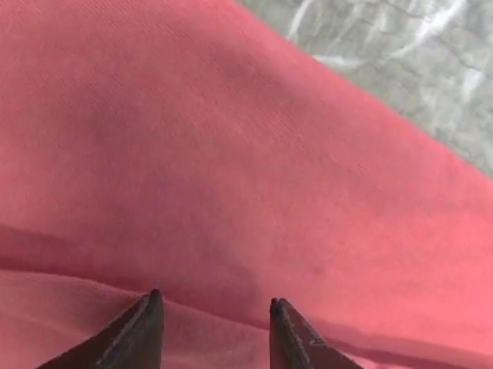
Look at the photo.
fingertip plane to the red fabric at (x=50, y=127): 2.6 cm
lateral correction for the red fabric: Left
